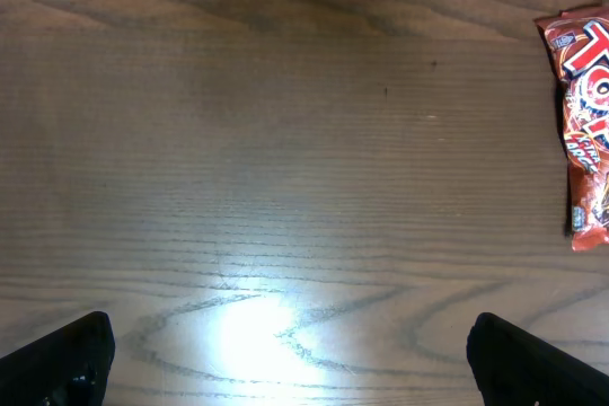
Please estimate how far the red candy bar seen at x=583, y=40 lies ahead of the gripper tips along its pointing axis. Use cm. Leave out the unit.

19.5

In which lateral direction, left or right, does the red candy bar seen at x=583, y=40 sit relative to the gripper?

right

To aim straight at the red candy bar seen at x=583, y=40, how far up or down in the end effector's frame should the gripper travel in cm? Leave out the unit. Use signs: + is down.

-6.4

